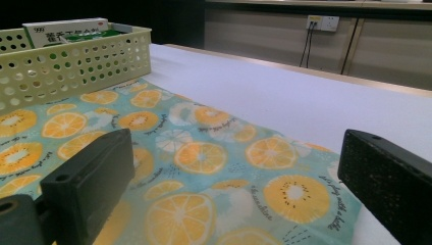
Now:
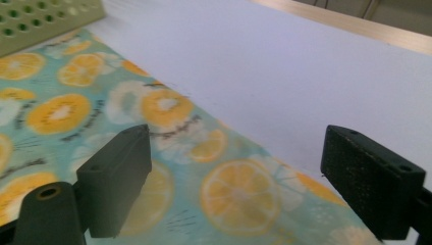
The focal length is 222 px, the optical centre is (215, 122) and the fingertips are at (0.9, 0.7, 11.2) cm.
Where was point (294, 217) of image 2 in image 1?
[308, 159]
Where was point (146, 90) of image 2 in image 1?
[196, 106]
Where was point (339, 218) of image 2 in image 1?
[334, 157]
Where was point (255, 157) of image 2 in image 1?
[277, 135]
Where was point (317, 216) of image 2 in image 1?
[321, 157]
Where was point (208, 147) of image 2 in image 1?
[245, 133]
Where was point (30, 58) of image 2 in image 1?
[108, 93]
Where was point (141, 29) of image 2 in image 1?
[179, 78]
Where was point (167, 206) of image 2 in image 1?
[225, 162]
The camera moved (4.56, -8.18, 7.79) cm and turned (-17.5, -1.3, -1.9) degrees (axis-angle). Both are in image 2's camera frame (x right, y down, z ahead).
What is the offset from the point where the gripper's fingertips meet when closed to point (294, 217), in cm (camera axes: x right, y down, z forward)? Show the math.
Same point in image 1: (308, 159)
Lens distortion: small
Corrected for the turn = (308, 159) rotated by (17.5, 1.3, 1.9) degrees = (313, 94)
Parallax in y = 94 − 217 = -123 px
Pixels from centre = 94 − 122 = -28 px
Depth = (focal length × move down − pixels from centre × move ahead) / parallax = (222 × (-8.18) − (-28) × 7.79) / (-123) = (-1815.96 − (-218.12)) / (-123) = -1597.84 / (-123) = 13.0 cm
Right of the camera = (x − centre x) × depth / focal length = (294 − 215) × 13.0 / 222 = 4.6 cm
Down from the camera = (y − centre y) × depth / focal length = (217 − 122) × 13.0 / 222 = 5.6 cm
From the fingertips = (right, down, depth) − fingertips = (4.6, 5.6, 13.0) − (0.9, 0.7, 11.2) = (3.7, 4.9, 1.8) cm
Would closing now pinch that exact spot? no
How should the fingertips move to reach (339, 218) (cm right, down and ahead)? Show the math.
Same point in image 1: (334, 157)
Lens distortion: small
Corrected for the turn = (334, 157) rotated by (17.5, 1.3, 1.9) degrees = (340, 93)
Parallax in y = 93 − 218 = -125 px
Pixels from centre = 93 − 122 = -29 px
Depth = (focal length × move down − pixels from centre × move ahead) / parallax = (222 × (-8.18) − (-29) × 7.79) / (-125) = (-1815.96 − (-225.91)) / (-125) = -1590.05 / (-125) = 12.7 cm
Right of the camera ≈ 7.2 cm
Down from the camera ≈ 5.6 cm
From the fingertips = (right, down, depth) − fingertips = (7.2, 5.6, 12.7) − (0.9, 0.7, 11.2) = (6.3, 4.9, 1.5) cm
Would closing now pinch that exact spot? no
